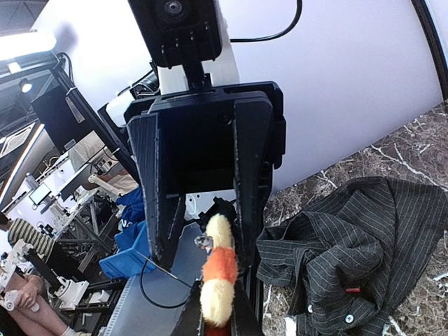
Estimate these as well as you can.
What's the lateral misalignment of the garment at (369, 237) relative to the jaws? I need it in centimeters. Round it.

right: 23 centimeters

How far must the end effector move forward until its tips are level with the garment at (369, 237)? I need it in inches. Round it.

7 inches

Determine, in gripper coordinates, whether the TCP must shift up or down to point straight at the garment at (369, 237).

down

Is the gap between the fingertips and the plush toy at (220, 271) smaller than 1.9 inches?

yes

